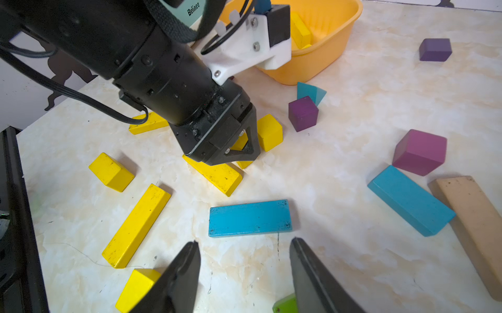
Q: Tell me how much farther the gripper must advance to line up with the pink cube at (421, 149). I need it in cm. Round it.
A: 10 cm ahead.
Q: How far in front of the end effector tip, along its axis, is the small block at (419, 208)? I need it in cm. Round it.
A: 6 cm in the pointing direction.
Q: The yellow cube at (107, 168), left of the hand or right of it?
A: My answer: left.
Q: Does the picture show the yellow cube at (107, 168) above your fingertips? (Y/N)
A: Y.
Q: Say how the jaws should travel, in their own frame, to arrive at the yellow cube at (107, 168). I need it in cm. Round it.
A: Shift 20 cm to the left, 5 cm down and 15 cm forward.
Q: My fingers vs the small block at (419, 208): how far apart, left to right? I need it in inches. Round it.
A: About 6 in to the right.
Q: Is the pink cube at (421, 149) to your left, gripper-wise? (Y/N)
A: N
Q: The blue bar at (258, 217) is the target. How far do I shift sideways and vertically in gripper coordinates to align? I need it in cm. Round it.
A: The sideways and vertical offset from the gripper's axis to the blue bar at (258, 217) is 1 cm to the right and 6 cm down.
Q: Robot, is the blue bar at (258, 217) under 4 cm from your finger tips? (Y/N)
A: N
